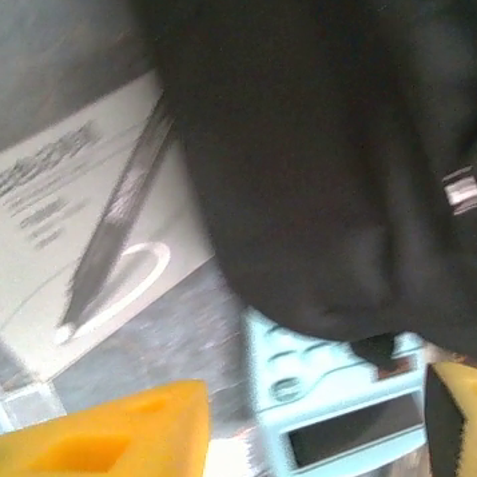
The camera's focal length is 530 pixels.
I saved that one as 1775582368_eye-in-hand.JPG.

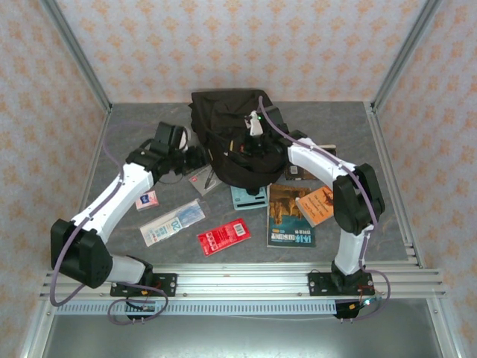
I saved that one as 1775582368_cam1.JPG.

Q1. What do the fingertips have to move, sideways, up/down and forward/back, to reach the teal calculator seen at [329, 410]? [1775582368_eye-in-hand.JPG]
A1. Right by 0.8 centimeters, down by 16.0 centimeters, forward by 14.0 centimeters.

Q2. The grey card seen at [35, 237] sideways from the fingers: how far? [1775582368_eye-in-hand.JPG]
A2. Left by 10.8 centimeters.

